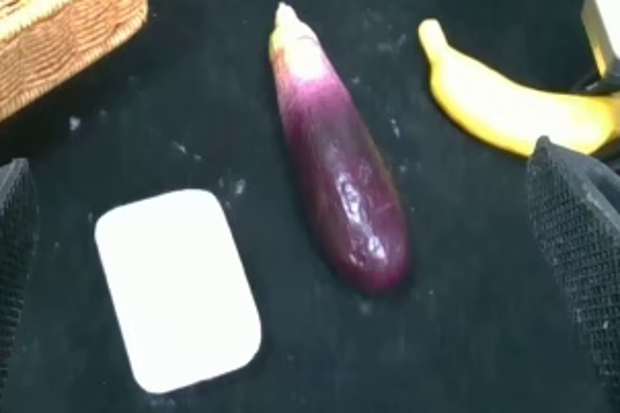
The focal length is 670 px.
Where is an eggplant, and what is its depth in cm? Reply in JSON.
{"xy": [347, 188], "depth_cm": 31.6}
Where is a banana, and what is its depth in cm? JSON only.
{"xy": [512, 114], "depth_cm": 36.4}
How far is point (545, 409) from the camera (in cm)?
32.5
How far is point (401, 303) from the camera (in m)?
0.335
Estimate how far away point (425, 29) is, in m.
0.394
